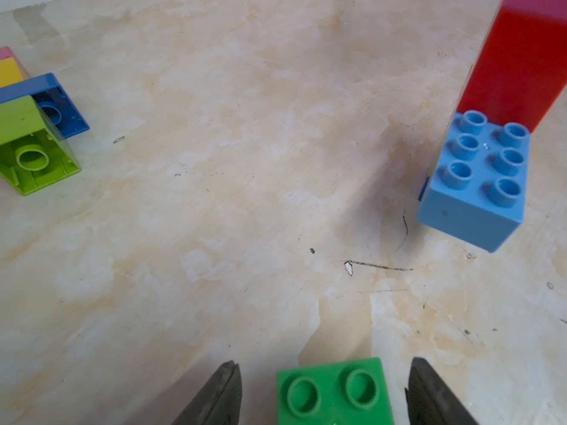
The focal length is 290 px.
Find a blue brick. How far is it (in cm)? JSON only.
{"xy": [473, 194], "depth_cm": 10.0}
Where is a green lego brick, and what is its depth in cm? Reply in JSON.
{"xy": [334, 415], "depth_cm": 7.6}
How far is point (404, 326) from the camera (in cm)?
13.2
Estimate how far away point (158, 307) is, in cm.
13.2
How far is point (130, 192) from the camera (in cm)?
17.1
